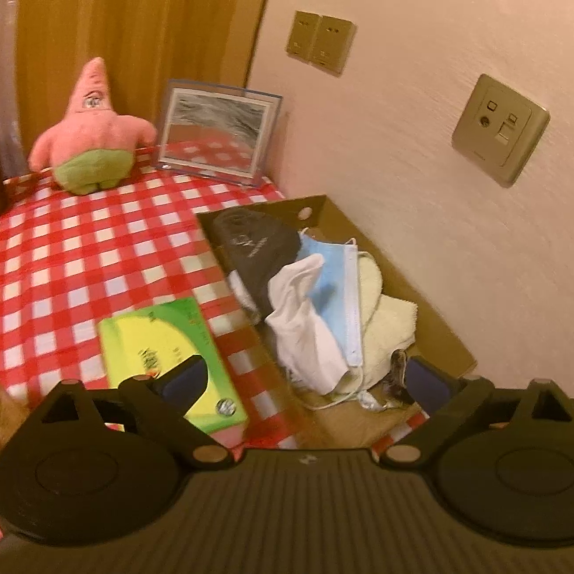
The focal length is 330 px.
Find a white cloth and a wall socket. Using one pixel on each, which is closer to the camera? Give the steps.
White cloth: at (307, 347), depth: about 29.6 cm
Wall socket: at (500, 126), depth: about 25.1 cm
Depths: 25.1 < 29.6
Answer: wall socket
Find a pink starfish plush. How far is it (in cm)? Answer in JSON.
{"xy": [88, 150], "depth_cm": 41.9}
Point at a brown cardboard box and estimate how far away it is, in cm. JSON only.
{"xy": [346, 425], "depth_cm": 32.3}
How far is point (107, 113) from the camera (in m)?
0.435
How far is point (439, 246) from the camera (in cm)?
36.2
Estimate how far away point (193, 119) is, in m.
0.522
